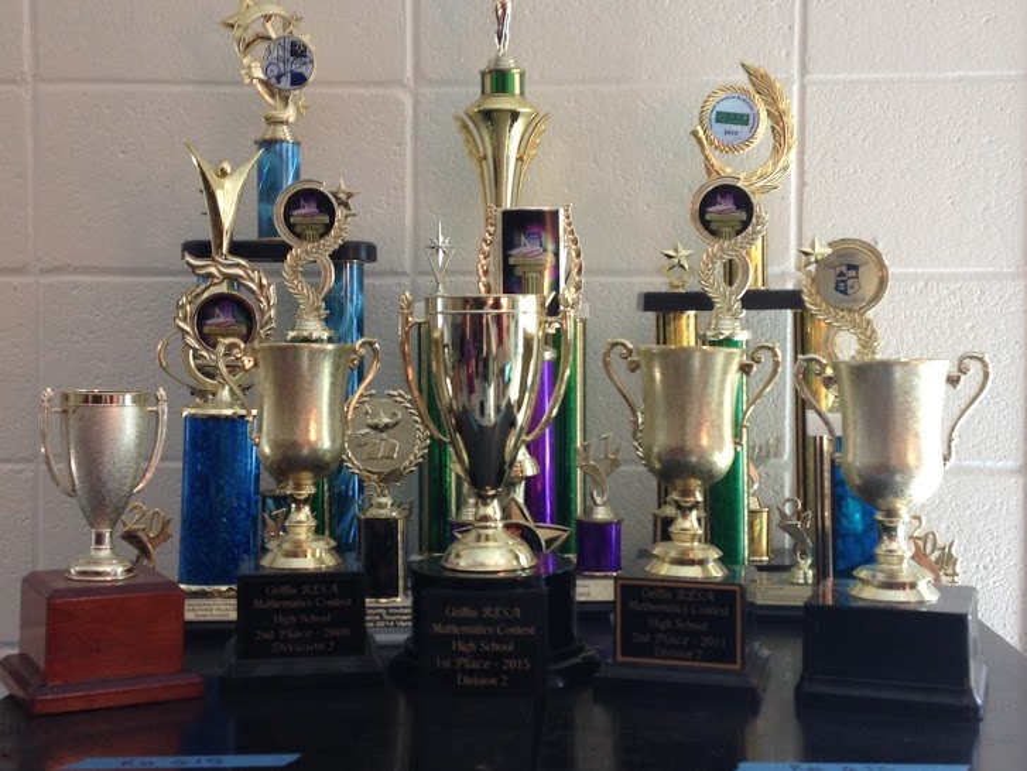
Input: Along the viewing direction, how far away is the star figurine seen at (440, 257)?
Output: In camera coordinates, the star figurine seen at (440, 257) has a depth of 194.0 cm.
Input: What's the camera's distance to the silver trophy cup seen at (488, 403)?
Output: From the lens, the silver trophy cup seen at (488, 403) is about 155.9 cm away.
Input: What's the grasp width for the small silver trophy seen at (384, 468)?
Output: The small silver trophy seen at (384, 468) is approximately 6.6 cm in width.
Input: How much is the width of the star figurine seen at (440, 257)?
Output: Edge to edge, the star figurine seen at (440, 257) spans 2.3 cm.
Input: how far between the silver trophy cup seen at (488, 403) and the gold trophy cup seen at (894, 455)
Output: The silver trophy cup seen at (488, 403) and the gold trophy cup seen at (894, 455) sit about 32.7 cm from each other.
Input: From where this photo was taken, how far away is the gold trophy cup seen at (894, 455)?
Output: The camera is separated from the gold trophy cup seen at (894, 455) by 151.9 cm.
